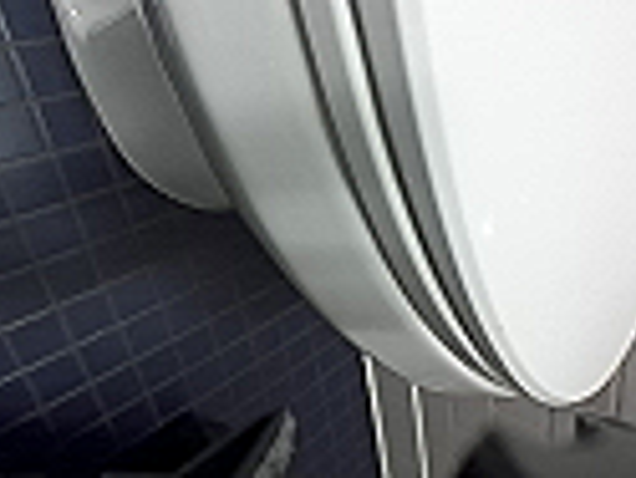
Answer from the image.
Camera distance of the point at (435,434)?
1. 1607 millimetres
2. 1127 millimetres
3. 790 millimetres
3
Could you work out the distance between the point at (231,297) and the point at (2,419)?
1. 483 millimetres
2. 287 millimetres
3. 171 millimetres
2
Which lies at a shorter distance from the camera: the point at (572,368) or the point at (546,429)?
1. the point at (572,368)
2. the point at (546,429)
1
